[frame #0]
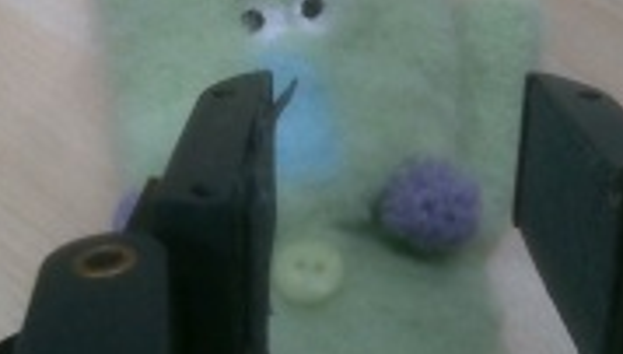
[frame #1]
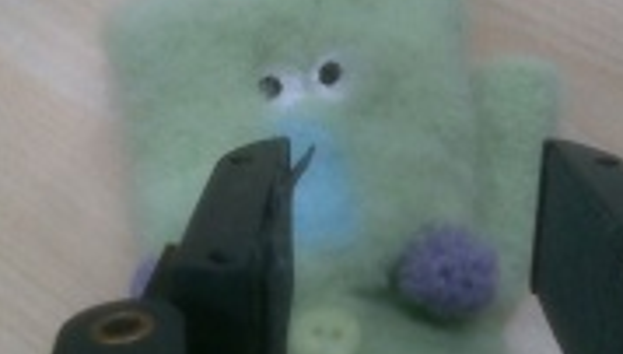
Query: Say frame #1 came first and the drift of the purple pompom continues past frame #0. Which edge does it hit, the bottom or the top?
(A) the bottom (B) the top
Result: B
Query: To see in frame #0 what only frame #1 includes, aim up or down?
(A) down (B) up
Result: B
